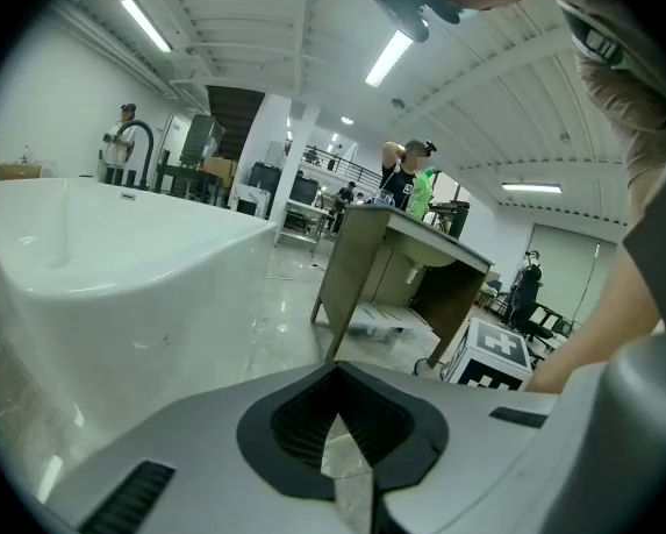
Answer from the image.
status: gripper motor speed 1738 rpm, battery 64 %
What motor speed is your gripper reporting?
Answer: 1738 rpm
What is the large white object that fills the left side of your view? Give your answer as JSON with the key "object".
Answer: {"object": "bathtub"}
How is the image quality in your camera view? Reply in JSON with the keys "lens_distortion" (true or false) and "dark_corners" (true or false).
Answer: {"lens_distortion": true, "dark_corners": true}
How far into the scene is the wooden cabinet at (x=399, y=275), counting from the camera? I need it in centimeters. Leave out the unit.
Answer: 109.8
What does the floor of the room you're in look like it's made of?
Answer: Shiny, polished tile or stone
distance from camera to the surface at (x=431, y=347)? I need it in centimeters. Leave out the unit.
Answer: 110.8
